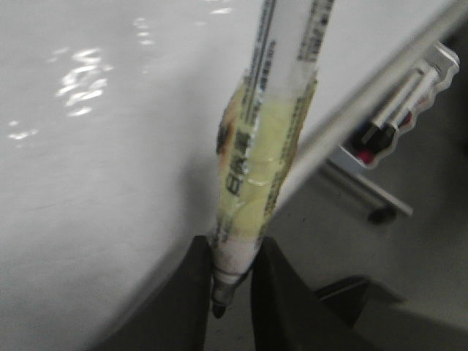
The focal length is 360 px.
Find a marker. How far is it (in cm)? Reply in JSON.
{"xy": [263, 146], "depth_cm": 8.2}
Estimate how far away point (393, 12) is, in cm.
21.6
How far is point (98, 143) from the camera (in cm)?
12.0
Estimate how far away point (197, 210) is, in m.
0.149
